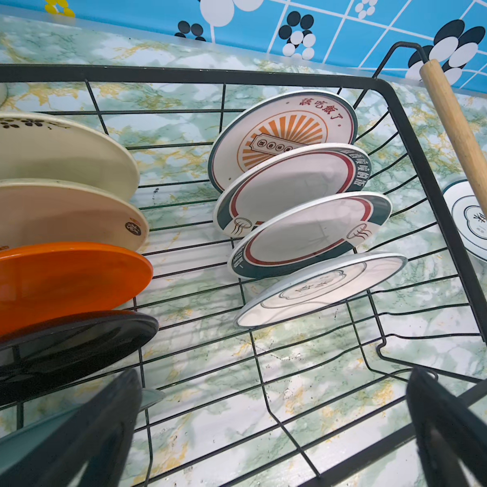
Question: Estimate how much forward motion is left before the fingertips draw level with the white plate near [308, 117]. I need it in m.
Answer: 0.248 metres

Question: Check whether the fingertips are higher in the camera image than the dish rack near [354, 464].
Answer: yes

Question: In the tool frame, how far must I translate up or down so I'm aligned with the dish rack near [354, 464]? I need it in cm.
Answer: down 13.0 centimetres

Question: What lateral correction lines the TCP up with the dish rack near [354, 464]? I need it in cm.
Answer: right 5.6 centimetres

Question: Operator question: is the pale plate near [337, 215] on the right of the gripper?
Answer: yes

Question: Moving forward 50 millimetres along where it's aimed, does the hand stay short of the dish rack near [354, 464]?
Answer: no

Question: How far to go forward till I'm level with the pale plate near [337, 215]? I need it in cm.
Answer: 19.8 centimetres

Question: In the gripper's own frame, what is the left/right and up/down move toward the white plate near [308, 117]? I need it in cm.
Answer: right 4.2 centimetres; up 5.4 centimetres

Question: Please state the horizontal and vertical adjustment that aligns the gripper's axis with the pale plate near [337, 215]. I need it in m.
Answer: right 0.072 metres; down 0.031 metres

